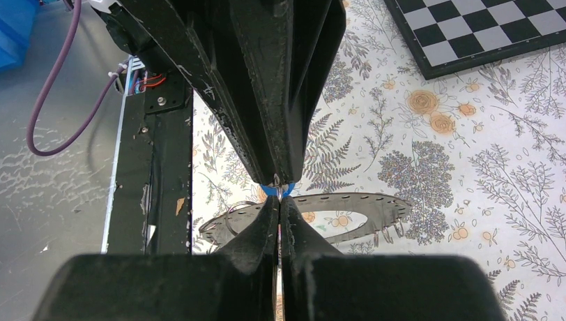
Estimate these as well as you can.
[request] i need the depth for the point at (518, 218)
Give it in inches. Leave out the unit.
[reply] 13.0
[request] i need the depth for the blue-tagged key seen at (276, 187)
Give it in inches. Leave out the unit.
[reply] 5.4
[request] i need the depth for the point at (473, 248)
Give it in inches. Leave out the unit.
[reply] 12.9
